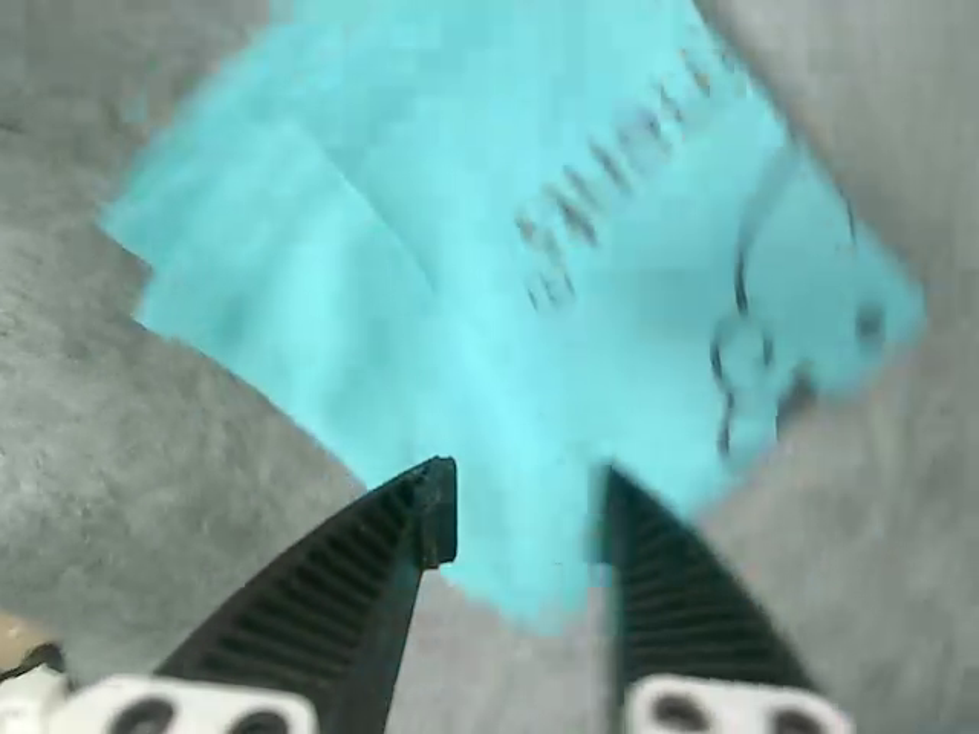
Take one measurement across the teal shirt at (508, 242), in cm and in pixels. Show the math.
Real size: about 16.1 cm
Edge pixels: (297, 421), (734, 52)
Size in the image = sqrt((734 - 297)^2 + (421 - 52)^2) = 572 px
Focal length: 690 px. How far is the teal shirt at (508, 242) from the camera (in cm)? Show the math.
Distance from the camera = focal length * real size / size in the image = 690 * 16.1 / 572 = 19.4 cm
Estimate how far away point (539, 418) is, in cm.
21.1
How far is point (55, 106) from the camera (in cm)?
18.4
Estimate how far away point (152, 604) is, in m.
0.233
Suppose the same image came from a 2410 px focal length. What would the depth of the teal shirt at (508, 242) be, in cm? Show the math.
Distance from the camera = focal length * real size / size in the image = 2410 * 16.1 / 572 = 67.8 cm
